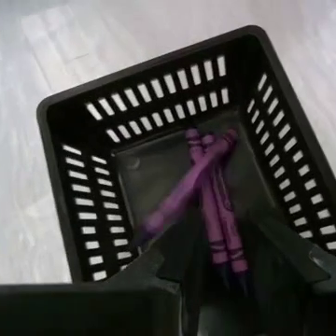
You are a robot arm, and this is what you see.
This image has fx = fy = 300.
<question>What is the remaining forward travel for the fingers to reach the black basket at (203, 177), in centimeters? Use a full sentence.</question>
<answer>Moving straight along its axis, the tool tip reaches the level of the black basket at (203, 177) after 6.2 cm.</answer>
